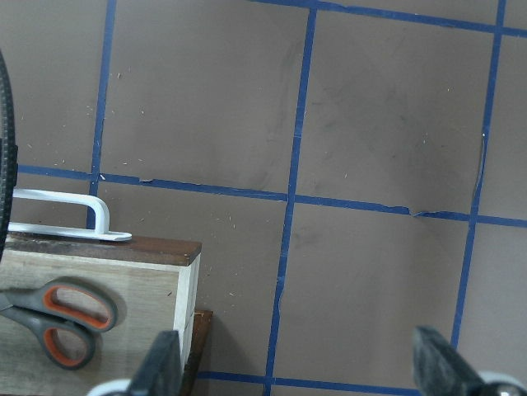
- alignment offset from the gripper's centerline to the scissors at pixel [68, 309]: 19.4 centimetres left / 6.3 centimetres down
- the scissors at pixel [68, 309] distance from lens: 35.1 centimetres
